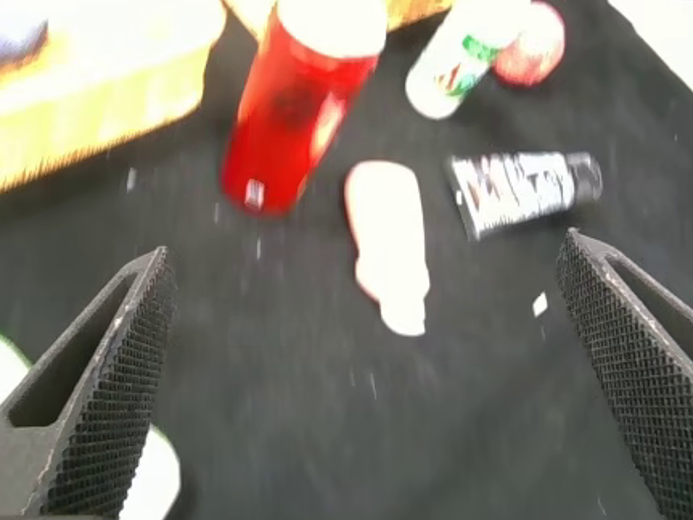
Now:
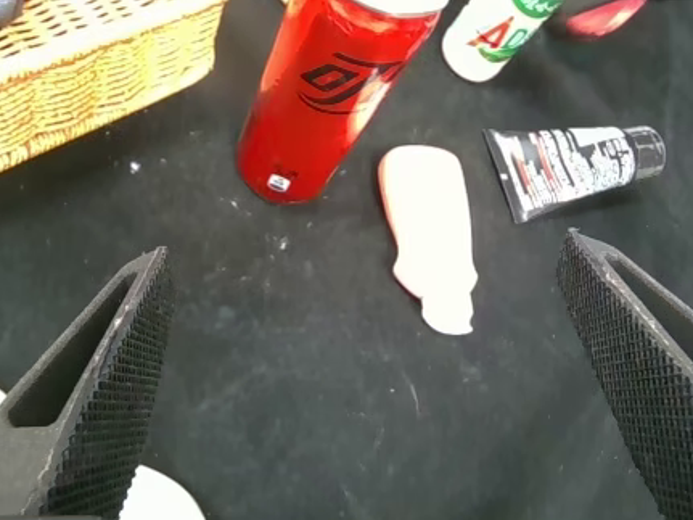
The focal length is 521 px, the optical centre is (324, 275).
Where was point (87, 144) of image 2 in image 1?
[89, 164]
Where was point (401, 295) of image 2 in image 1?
[362, 298]
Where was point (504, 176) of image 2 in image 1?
[459, 199]
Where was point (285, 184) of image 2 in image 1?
[261, 198]
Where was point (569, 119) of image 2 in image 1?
[519, 150]
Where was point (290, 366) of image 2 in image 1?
[262, 356]
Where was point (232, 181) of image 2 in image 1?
[215, 195]
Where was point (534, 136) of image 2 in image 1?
[487, 165]
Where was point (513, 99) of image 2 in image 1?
[469, 133]
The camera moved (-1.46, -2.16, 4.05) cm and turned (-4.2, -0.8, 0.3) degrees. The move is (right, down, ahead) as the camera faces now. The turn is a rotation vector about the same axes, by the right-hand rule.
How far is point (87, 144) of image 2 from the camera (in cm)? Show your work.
Match in image 1: (89, 164)
Lens distortion: small
Corrected for the turn = (89, 164) rotated by (4.2, 0.8, -0.3) degrees = (93, 125)
Parallax in y = 125 − 144 = -19 px
Pixels from centre = 125 − 275 = -150 px
Depth = (focal length × move down − pixels from centre × move ahead) / parallax = (521 × (-2.16) − (-150) × 4.05) / (-19) = (-1125.36 − (-607.5)) / (-19) = -517.86 / (-19) = 27.3 cm
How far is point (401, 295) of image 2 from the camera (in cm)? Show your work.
Match in image 1: (362, 298)
Lens distortion: small
Corrected for the turn = (362, 298) rotated by (4.2, 0.8, -0.3) degrees = (369, 260)
Parallax in y = 260 − 295 = -35 px
Pixels from centre = 260 − 275 = -15 px
Depth = (focal length × move down − pixels from centre × move ahead) / parallax = (521 × (-2.16) − (-15) × 4.05) / (-35) = (-1125.36 − (-60.75)) / (-35) = -1064.61 / (-35) = 30.4 cm
